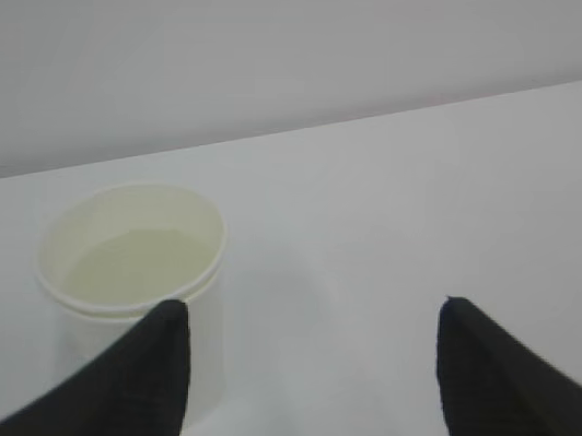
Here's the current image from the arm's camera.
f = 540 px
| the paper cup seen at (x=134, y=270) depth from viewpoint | 22.0 cm |
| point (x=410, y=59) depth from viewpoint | 46.3 cm |
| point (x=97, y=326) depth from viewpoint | 18.2 cm |
